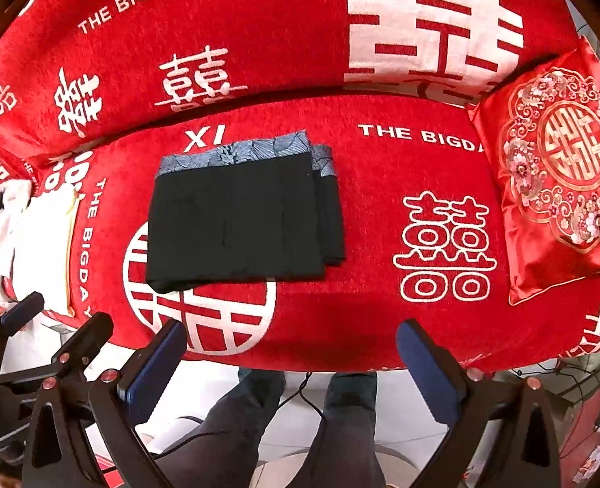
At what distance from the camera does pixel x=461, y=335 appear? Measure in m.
Roughly 0.322 metres.
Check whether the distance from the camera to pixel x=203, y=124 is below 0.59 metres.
Yes.
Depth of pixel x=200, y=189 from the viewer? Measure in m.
Roughly 0.330 metres.
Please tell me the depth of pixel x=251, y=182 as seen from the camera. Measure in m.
Roughly 0.322 metres.
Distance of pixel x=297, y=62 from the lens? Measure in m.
Roughly 0.354 metres.
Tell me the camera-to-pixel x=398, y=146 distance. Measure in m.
Roughly 0.386 metres.
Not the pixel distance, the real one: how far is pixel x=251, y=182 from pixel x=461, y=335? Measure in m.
Roughly 0.399 metres.
